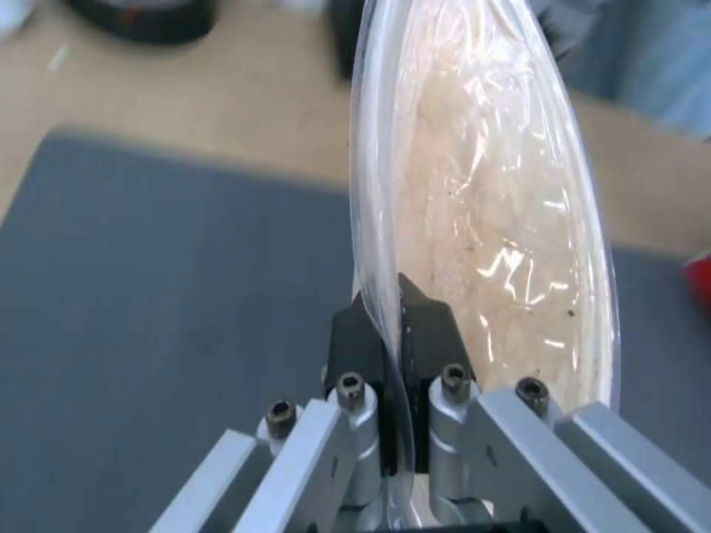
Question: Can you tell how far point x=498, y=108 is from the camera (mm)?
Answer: About 186 mm.

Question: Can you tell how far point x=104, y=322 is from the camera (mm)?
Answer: About 245 mm.

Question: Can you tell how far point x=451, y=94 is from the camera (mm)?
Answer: About 183 mm.

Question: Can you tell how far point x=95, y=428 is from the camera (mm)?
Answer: About 218 mm.

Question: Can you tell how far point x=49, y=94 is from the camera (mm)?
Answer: About 313 mm.

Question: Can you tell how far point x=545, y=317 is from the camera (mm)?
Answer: About 182 mm.

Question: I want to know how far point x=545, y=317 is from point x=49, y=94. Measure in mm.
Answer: About 407 mm, straight-line.

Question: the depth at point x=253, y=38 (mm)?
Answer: I'd say 424 mm.

